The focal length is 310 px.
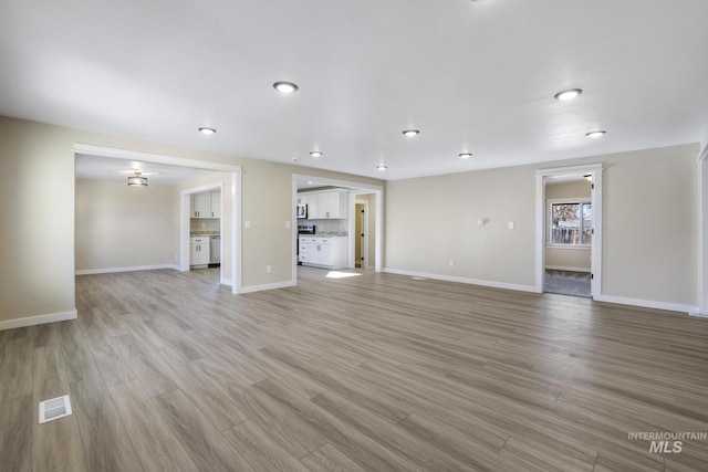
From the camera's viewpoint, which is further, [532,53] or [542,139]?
[542,139]

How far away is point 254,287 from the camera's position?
18.6 feet

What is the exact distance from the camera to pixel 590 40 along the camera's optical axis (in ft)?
6.49

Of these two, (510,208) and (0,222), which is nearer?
(0,222)

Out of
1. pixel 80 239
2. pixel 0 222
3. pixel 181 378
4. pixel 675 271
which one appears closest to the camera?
pixel 181 378

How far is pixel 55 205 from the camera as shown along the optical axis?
3738mm

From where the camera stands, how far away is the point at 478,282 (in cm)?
654

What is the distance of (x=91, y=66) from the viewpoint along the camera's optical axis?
2355 millimetres

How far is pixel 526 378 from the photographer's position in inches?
96.5

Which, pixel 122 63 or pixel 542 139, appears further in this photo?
pixel 542 139

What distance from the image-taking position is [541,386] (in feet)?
7.65

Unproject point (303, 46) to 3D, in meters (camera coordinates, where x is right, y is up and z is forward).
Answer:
(-0.34, 1.27, 2.07)

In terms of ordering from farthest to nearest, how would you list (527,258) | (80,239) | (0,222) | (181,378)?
1. (80,239)
2. (527,258)
3. (0,222)
4. (181,378)

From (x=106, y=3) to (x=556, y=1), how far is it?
243 centimetres

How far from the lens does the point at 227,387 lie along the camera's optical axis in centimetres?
231

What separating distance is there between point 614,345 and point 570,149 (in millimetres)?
3019

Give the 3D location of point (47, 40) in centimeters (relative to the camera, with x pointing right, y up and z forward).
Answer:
(-199, 127, 200)

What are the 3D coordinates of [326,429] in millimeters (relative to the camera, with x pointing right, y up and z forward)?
(-160, -1146, 1832)

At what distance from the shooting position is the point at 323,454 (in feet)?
5.31

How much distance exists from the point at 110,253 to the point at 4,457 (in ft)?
26.1

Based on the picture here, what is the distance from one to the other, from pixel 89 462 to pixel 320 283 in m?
5.07

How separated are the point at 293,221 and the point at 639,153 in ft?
19.3

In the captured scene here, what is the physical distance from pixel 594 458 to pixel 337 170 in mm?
6056
